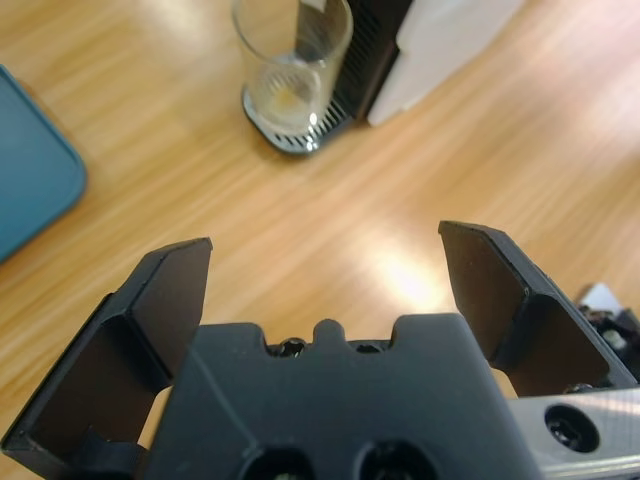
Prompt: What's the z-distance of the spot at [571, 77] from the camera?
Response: Approx. 13.4 inches

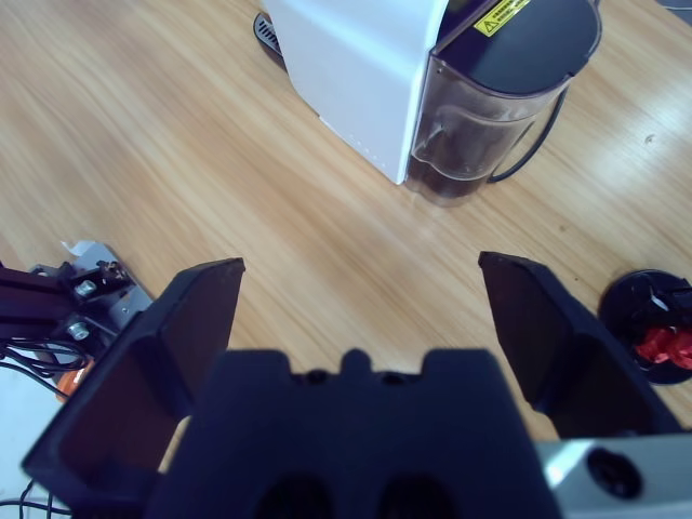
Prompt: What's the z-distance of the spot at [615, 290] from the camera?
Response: Approx. 12.4 inches

